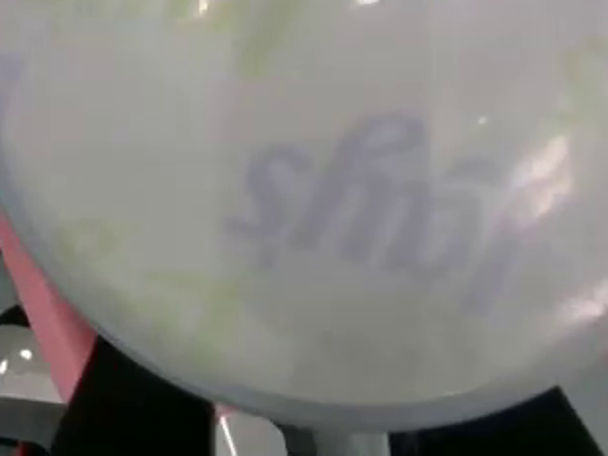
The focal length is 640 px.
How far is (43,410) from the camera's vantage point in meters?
0.741

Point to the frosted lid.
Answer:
[356, 124]

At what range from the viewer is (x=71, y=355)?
146 mm

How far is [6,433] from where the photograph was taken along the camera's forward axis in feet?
2.450

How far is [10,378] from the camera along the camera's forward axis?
726 mm
